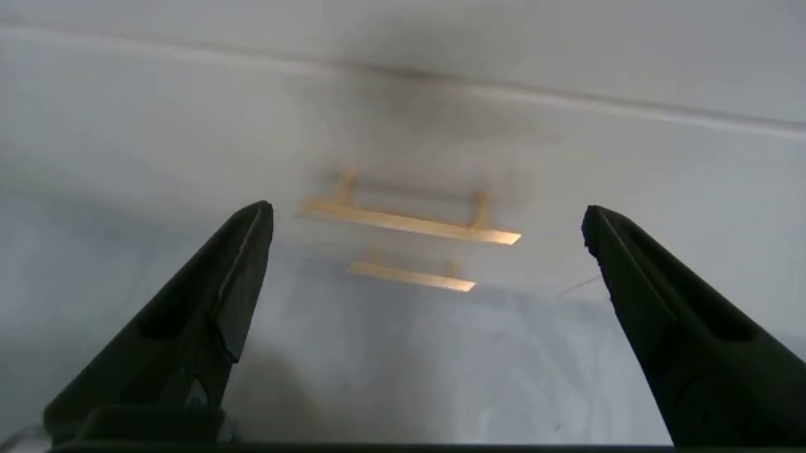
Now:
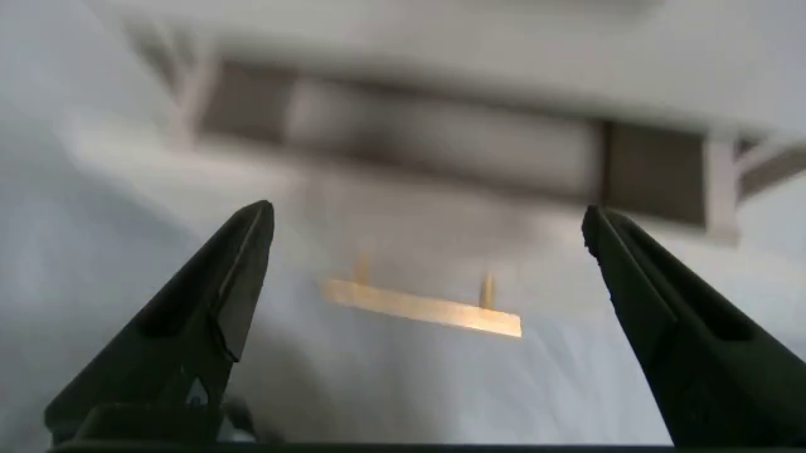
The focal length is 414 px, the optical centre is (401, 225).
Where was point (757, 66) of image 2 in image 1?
out of view
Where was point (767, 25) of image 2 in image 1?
out of view
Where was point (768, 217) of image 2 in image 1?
out of view
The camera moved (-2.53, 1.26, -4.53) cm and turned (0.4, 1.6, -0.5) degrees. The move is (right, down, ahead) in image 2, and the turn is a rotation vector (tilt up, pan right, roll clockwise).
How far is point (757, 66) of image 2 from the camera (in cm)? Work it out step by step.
Same point in image 1: out of view, so can't triangulate
Depth ≈ 15.8 cm
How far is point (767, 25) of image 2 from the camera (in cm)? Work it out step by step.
Same point in image 1: out of view, so can't triangulate
Depth ≈ 14.2 cm
